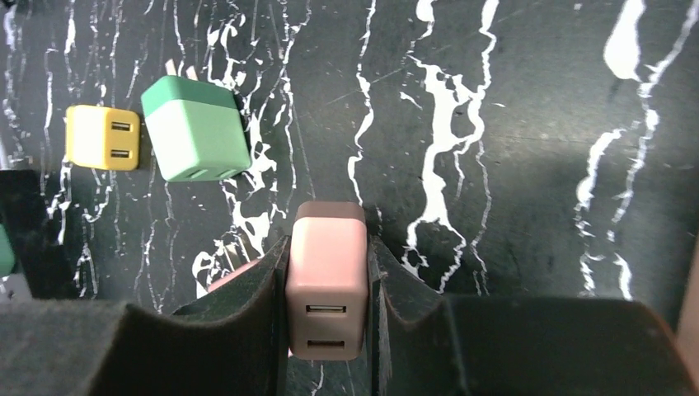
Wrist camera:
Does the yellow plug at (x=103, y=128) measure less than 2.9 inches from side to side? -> Yep
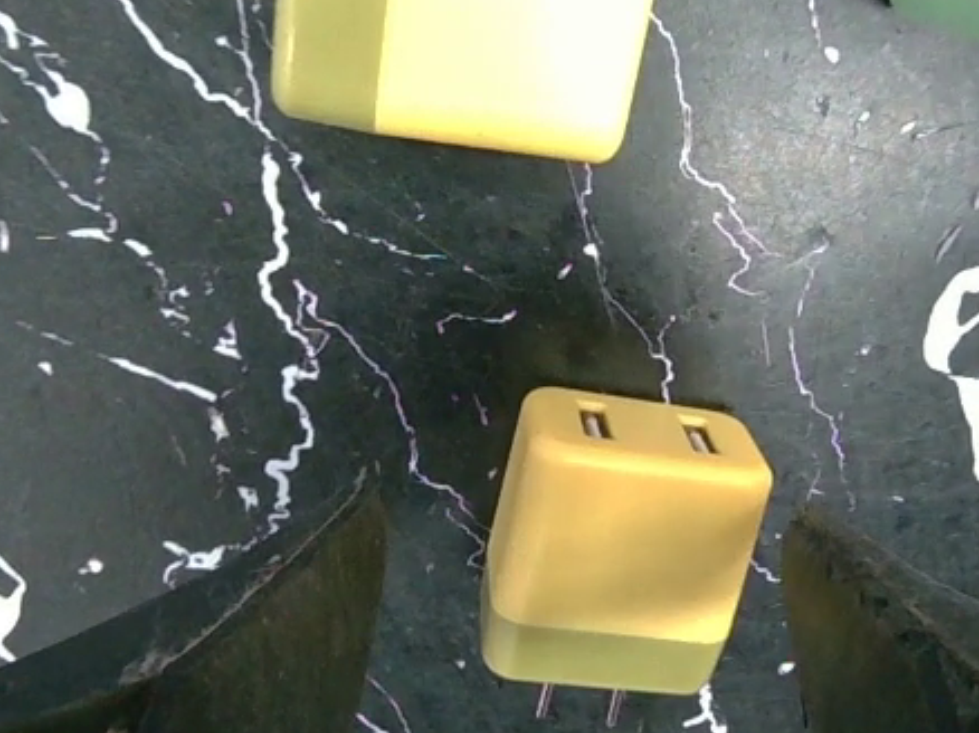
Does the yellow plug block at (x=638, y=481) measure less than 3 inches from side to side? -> Yep
